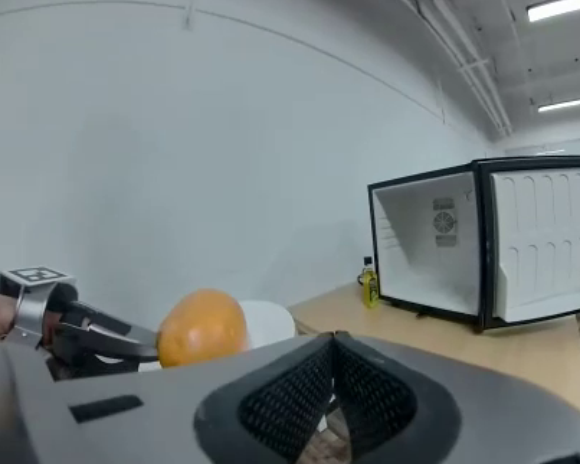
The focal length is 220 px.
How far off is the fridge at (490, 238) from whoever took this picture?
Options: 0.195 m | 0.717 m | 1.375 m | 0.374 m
0.374 m
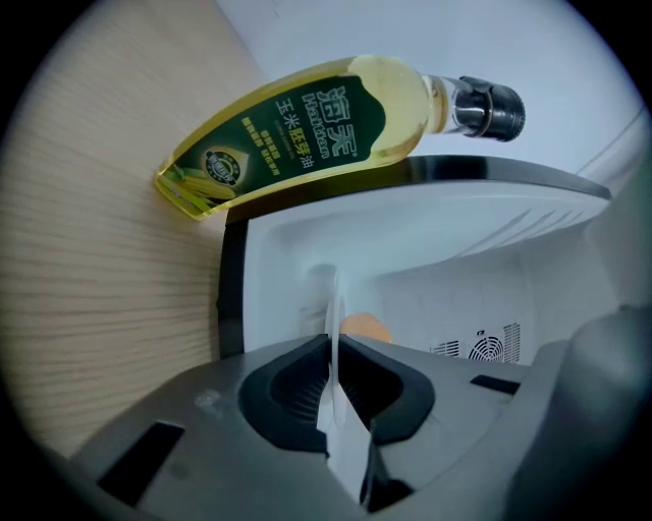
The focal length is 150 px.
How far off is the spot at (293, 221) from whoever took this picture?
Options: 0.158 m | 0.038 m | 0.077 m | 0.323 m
0.077 m
